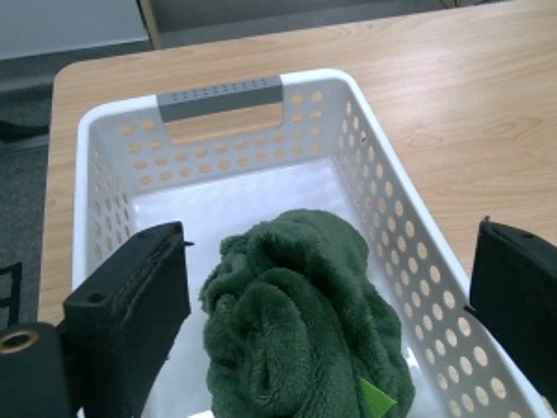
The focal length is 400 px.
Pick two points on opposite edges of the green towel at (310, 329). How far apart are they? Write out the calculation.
Physical size ≈ 9.9 cm
Edges: (204, 338), (398, 323)
Size in the image = √((398 - 204)² + (338 - 323)²) = 195 px
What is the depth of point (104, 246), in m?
0.21
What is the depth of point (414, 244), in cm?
21.3
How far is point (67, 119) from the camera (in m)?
0.35
